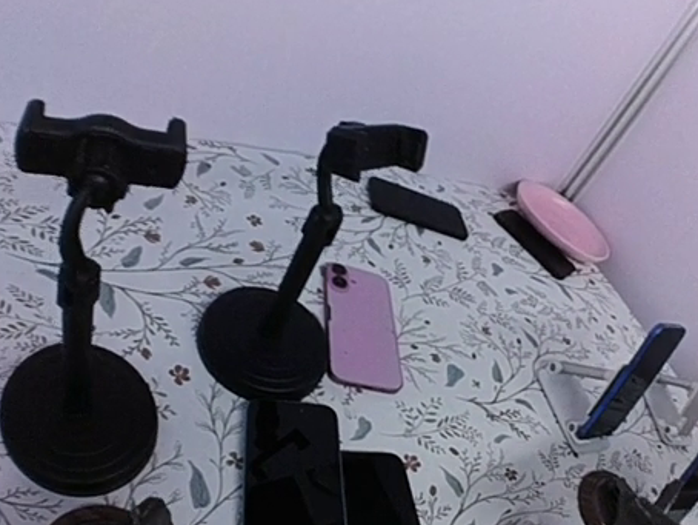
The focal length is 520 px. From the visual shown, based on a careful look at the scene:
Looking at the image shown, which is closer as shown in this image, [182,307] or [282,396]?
[282,396]

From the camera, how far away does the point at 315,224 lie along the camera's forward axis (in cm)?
34.4

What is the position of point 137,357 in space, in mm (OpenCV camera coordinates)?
(-162, 72, 375)

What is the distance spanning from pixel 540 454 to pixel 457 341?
14.8cm

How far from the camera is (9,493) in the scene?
10.24 inches

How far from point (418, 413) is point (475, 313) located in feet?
0.60

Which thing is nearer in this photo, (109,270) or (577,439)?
(109,270)

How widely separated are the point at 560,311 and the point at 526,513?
1.098 ft

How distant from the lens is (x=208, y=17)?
50.7 cm

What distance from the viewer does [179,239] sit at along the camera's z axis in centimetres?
48.2

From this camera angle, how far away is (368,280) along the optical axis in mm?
542

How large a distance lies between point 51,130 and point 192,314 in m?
0.26

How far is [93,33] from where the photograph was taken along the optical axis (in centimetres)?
46.7

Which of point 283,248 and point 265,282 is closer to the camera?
point 265,282

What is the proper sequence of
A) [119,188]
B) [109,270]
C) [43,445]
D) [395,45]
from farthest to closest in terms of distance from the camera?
1. [395,45]
2. [109,270]
3. [43,445]
4. [119,188]

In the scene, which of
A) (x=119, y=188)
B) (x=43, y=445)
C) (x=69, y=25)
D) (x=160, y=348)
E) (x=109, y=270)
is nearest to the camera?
(x=119, y=188)

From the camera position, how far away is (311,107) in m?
0.64

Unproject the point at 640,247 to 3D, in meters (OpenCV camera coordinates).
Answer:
(0.504, -0.028, 0.813)

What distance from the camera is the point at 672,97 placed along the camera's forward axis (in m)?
0.75

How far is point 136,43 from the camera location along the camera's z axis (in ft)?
1.63

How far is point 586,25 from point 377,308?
21.20 inches

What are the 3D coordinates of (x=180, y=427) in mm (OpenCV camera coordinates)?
(-122, 116, 350)

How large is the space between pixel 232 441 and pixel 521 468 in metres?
0.27
